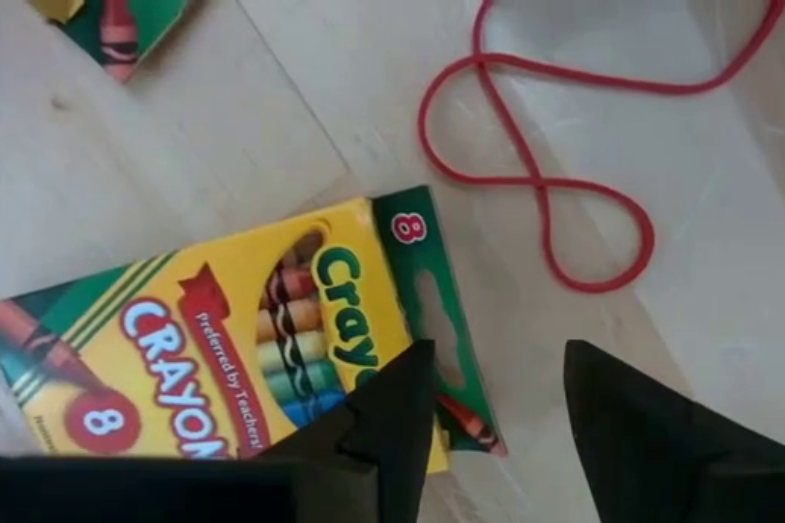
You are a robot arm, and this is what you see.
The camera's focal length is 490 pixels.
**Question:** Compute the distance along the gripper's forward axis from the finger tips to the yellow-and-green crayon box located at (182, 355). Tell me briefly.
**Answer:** Something like 0.7 centimeters.

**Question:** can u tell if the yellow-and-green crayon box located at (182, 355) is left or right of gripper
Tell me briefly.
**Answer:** Hmm, left.

